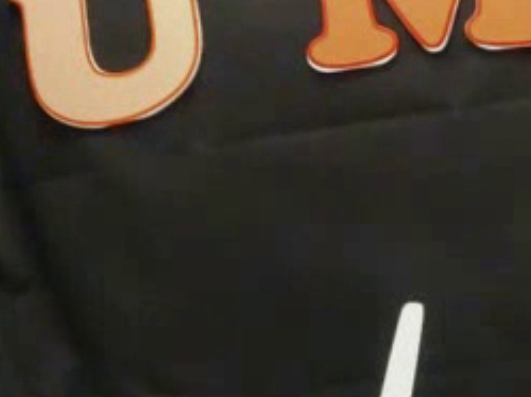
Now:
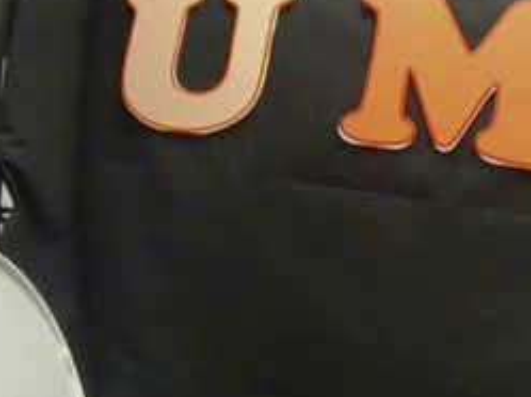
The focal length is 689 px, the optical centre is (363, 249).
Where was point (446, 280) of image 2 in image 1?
[491, 196]
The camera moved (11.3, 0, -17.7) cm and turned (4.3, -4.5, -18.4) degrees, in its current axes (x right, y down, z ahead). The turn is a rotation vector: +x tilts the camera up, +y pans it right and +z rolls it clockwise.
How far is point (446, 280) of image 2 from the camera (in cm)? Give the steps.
Same point in image 1: (491, 196)
Lens distortion: too large to triangulate
Depth ≈ 104.7 cm
